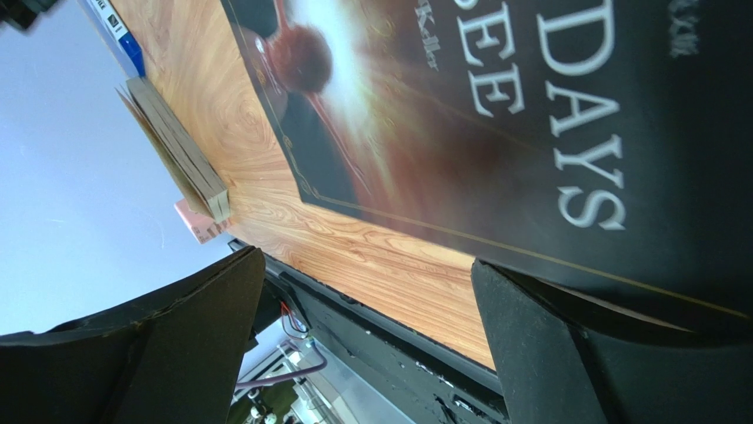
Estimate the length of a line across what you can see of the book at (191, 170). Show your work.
Physical size ≈ 22.5 cm
Endpoints: (133, 78), (223, 221)
Size in pixels = √((223 − 133)² + (221 − 78)²) = 169 px
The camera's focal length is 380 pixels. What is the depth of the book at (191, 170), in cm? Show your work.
Depth = focal length × physical size / size in pixels = 380 × 22.5 / 169 = 50.6 cm
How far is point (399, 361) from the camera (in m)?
0.31
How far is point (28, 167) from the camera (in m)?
0.67
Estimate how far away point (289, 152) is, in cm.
20.1
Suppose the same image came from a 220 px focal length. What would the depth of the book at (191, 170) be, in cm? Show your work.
Depth = focal length × physical size / size in pixels = 220 × 22.5 / 169 = 29.3 cm
